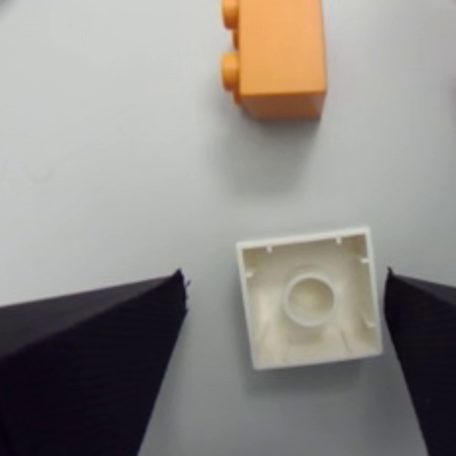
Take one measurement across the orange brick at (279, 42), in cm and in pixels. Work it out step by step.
True size ≈ 2.0 cm
Edges: (233, 42), (322, 42)
Apparent size = 322 − 233 = 89 px
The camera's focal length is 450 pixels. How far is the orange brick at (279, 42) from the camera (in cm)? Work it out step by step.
Depth = focal length × true size / apparent size = 450 × 2.0 / 89 = 10.1 cm
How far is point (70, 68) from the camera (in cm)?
13.1
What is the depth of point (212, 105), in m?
0.128
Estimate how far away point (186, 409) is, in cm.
12.2
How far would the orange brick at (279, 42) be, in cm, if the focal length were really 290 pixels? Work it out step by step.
Depth = focal length × true size / apparent size = 290 × 2.0 / 89 = 6.5 cm
